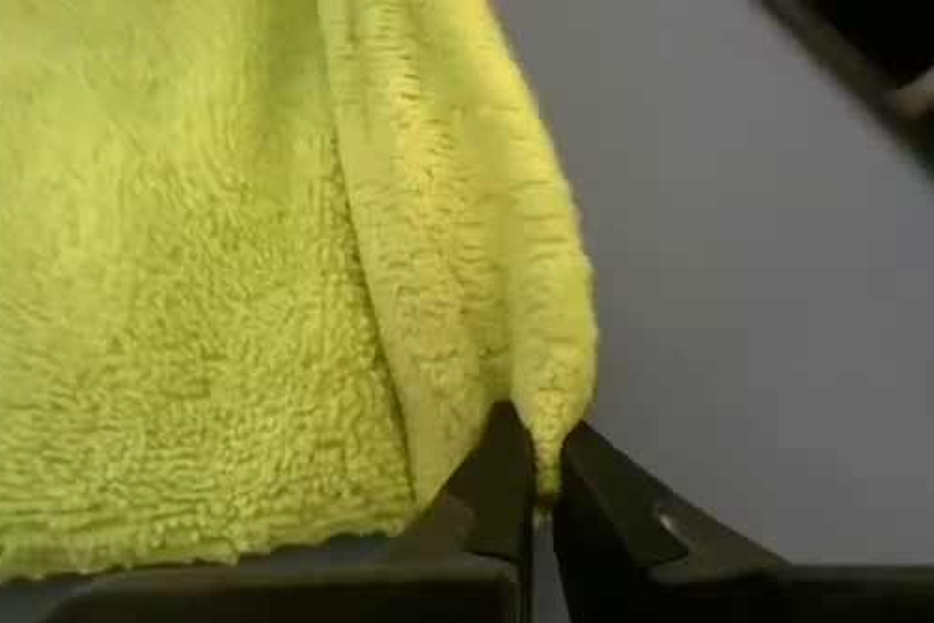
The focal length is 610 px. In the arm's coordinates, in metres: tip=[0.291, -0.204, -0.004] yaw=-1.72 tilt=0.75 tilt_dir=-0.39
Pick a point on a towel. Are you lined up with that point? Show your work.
Towel: pixel (539, 415)
Going straight down, the gripper lands at: (512, 467)
Offset right in the image ≈ -0.003 m
Offset up in the image ≈ 0.003 m
Image right, in the arm's axes = (cos(yaw), sin(yaw)) = (cos(-1.72), sin(-1.72)) = (-0.149, -0.989)
Image up, in the arm's axes = (-sin(yaw), cos(yaw)) = (0.989, -0.149)
Move = offset right * image right + offset up * image up = -0.003 * (-0.149, -0.989) + 0.003 * (0.989, -0.149) = (0.003, 0.003) m
Target = tip + move = (0.291, -0.204) + (0.003, 0.003) = (0.294, -0.201) m
Length of the move = sqrt(0.003^2 + 0.003^2) = 0.004 m
Lined up (within 0.02 m)? 0.004 < 0.02, so yes
